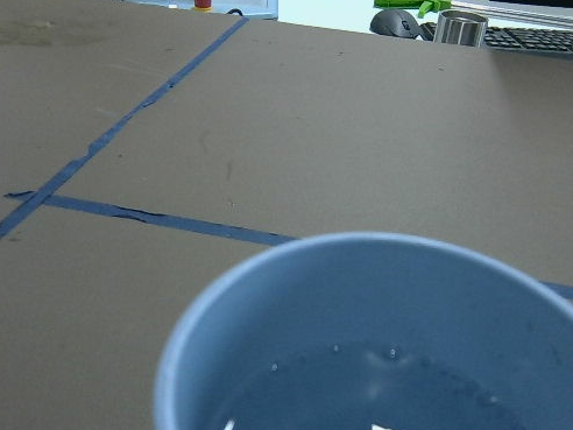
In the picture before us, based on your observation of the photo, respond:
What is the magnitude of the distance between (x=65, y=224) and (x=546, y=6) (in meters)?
0.61

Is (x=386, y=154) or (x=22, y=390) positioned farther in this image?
(x=386, y=154)

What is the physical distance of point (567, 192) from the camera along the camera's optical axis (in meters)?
0.35

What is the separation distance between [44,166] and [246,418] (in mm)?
228

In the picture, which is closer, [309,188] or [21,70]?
[309,188]

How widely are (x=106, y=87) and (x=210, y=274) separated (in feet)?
0.82

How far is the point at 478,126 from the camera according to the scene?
0.42 metres

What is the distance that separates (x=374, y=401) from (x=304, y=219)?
0.431 feet

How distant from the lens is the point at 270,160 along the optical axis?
0.36 meters

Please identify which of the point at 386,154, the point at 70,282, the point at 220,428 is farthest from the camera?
the point at 386,154

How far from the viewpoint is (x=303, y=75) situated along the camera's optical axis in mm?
495

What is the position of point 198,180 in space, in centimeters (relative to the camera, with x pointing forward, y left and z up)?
(33.6, 5.4, 2.2)

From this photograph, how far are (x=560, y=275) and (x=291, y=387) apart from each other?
167 mm

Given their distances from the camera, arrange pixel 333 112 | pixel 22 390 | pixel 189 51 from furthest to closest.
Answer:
pixel 189 51 > pixel 333 112 > pixel 22 390

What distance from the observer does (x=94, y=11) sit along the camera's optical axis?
620 millimetres

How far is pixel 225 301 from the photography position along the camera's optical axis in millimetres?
179

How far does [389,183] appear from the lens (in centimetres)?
34.4

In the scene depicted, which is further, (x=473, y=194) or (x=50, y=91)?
(x=50, y=91)

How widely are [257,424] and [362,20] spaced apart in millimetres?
962

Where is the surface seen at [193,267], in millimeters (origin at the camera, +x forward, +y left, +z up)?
(268, 46, -26)

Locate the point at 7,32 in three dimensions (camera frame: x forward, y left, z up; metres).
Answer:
(0.546, 0.275, 0.180)

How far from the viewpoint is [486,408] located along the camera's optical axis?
0.18 m

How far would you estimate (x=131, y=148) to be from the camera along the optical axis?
36.4 centimetres
